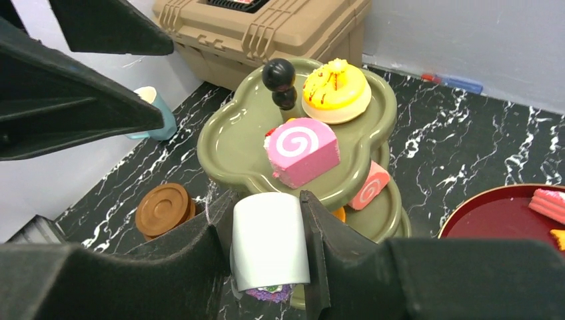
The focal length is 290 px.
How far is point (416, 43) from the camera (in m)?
0.601
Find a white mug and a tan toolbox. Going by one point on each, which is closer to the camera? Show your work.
White mug: at (269, 263), depth ≈ 10.4 cm
Tan toolbox: at (228, 40), depth ≈ 53.1 cm
Comparison: 10.4 < 53.1
Closer to the camera: white mug
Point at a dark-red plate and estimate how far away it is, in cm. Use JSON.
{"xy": [495, 215], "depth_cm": 43.2}
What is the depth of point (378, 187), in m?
0.344
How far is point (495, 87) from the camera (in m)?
0.555
